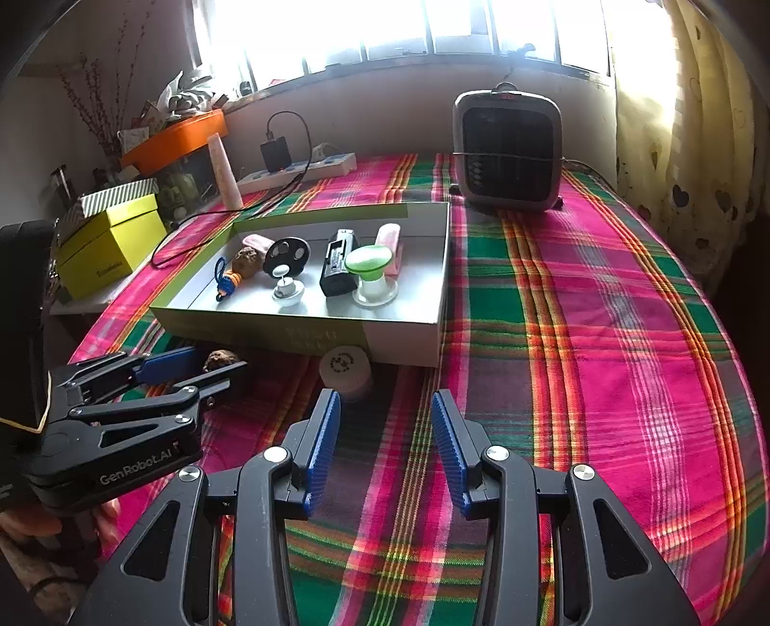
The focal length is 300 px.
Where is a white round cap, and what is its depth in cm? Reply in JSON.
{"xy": [346, 370], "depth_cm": 15.1}
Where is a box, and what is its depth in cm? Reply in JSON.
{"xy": [402, 331], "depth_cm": 14.8}
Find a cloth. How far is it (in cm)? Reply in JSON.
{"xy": [583, 348], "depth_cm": 15.3}
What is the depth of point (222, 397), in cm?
13.3
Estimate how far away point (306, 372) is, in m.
0.176
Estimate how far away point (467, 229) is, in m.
0.271
